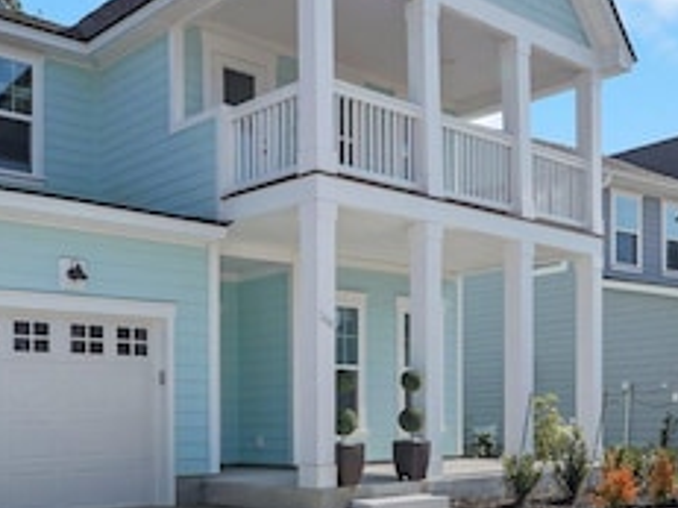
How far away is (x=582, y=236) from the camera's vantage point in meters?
14.8

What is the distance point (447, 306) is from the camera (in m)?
17.7

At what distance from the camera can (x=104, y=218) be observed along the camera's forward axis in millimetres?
10974

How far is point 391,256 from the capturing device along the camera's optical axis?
50.1 feet

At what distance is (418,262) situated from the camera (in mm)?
12301

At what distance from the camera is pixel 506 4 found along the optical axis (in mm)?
14214

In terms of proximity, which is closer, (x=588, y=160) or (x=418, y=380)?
(x=418, y=380)

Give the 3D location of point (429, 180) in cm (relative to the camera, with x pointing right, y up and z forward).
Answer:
(112, 92, 1240)

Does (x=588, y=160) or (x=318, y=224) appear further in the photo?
(x=588, y=160)

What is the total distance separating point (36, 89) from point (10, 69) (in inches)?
18.9

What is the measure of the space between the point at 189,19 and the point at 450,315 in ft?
25.1

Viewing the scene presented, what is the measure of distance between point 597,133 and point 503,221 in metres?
3.20

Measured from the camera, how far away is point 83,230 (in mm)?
10964

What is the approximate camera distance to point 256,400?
14.8 metres

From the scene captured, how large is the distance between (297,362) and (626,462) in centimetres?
498

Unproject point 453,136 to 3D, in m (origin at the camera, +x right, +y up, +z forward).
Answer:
(1.51, 1.58, 13.35)

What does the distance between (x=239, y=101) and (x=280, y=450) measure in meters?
5.19

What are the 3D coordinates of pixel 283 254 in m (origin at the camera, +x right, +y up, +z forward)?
(-0.79, 0.00, 13.56)

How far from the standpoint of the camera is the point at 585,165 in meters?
15.3

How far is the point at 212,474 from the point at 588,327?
6.28 meters

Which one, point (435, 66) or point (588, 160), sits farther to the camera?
point (588, 160)
